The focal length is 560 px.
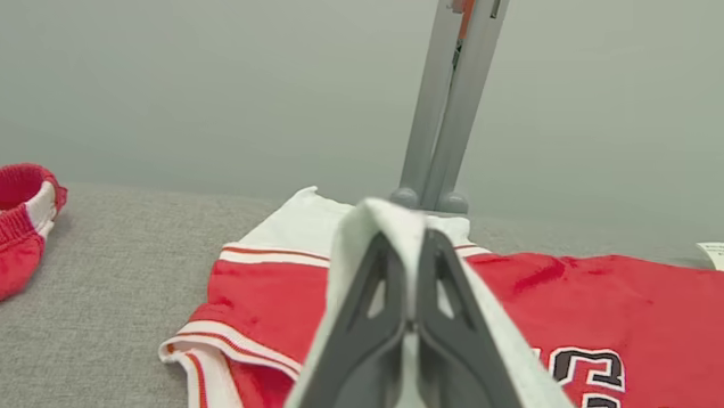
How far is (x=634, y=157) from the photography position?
726mm

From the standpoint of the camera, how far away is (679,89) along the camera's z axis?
2.241 feet

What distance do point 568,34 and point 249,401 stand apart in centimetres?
57.7

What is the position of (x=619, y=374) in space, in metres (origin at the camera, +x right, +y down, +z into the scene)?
(0.127, 0.084, 0.264)

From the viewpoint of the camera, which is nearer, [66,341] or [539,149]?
[66,341]

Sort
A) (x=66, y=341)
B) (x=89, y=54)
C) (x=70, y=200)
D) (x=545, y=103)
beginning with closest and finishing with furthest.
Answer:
1. (x=66, y=341)
2. (x=70, y=200)
3. (x=89, y=54)
4. (x=545, y=103)

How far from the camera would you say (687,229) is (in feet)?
2.60

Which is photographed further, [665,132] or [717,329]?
[665,132]

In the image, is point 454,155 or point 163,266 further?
point 454,155

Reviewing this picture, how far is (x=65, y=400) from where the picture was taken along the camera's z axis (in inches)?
8.42

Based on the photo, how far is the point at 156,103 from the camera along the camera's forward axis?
63.1 centimetres

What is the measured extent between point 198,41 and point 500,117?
0.36 m

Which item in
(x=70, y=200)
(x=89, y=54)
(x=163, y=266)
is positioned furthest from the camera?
(x=89, y=54)

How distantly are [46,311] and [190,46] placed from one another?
0.41 m

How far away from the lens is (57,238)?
0.30 m

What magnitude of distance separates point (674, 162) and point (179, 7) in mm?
648

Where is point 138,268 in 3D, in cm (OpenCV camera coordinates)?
(-11.5, 3.3, 29.2)

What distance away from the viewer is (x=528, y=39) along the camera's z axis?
637mm

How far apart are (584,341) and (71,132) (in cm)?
58.6

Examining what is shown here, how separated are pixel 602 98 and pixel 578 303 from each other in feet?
1.48

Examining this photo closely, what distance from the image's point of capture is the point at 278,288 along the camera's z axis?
0.913ft

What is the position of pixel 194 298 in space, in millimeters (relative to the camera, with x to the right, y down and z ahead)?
(-82, 46, 275)

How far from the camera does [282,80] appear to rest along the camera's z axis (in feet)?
2.08
